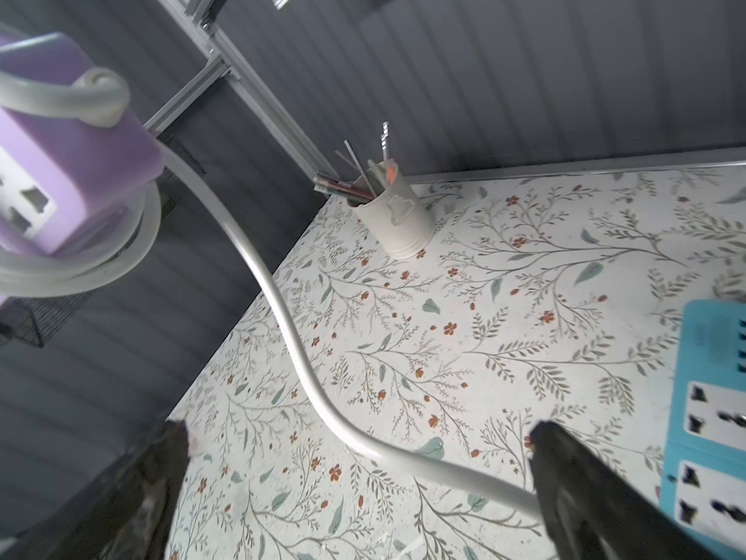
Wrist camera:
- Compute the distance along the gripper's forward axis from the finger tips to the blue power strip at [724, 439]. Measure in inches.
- Approx. 3.1 inches.
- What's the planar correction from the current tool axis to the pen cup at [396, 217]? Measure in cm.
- It's 4.5 centimeters right and 11.2 centimeters down.
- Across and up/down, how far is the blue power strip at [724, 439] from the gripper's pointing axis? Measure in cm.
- It's 21.6 centimeters right and 10.7 centimeters down.
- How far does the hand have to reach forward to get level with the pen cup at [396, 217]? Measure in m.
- The pen cup at [396, 217] is 0.404 meters ahead.
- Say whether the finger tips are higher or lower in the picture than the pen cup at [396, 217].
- In the picture, the finger tips appear lower than the pen cup at [396, 217].
